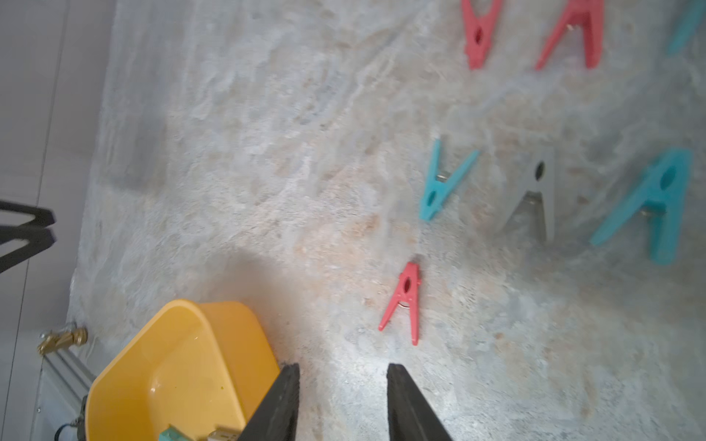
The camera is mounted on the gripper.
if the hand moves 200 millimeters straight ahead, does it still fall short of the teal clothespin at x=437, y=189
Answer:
nope
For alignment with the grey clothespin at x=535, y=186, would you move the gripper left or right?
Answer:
With respect to the fingers, the grey clothespin at x=535, y=186 is located on the right.
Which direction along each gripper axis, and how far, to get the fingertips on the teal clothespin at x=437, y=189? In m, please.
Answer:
Measured from the fingertips in the gripper frame, the teal clothespin at x=437, y=189 lies 0.067 meters to the right, 0.034 meters up and 0.111 meters forward.
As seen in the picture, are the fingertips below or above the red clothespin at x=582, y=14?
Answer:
The fingertips appear below the red clothespin at x=582, y=14 in the picture.
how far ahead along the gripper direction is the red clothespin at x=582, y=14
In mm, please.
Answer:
Depth-wise, along the approach, the red clothespin at x=582, y=14 lies in front of the fingers by 125 millimeters.
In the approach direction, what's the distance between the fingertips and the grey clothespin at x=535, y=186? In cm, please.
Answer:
In the pointing direction, the distance still to close between the jaws and the grey clothespin at x=535, y=186 is 8.9 centimeters.
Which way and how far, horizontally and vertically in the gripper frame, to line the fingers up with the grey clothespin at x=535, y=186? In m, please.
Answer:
In gripper coordinates, pointing the fingers straight at the grey clothespin at x=535, y=186 calls for a shift of 0.119 meters to the right and 0.043 meters up.
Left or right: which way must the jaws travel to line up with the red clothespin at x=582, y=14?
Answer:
Relative to the end effector, the red clothespin at x=582, y=14 falls on the right.
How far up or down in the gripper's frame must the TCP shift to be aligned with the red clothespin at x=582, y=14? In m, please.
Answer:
The gripper's vertical error to the red clothespin at x=582, y=14, expressed in its own frame, is 0.130 meters up.
